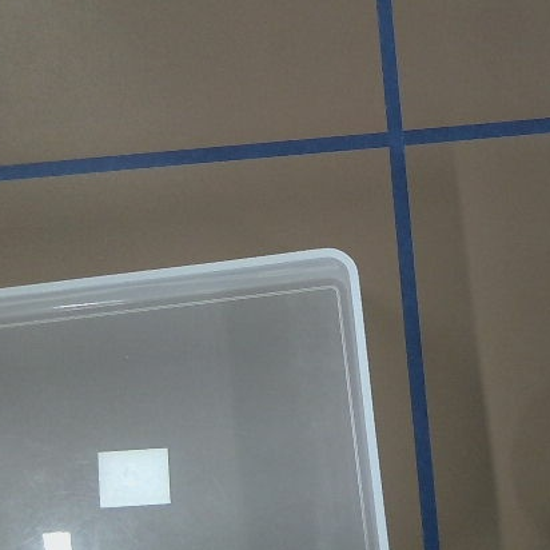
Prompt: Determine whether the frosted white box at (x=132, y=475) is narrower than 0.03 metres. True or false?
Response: false

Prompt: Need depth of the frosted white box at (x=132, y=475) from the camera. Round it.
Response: 0.40 metres

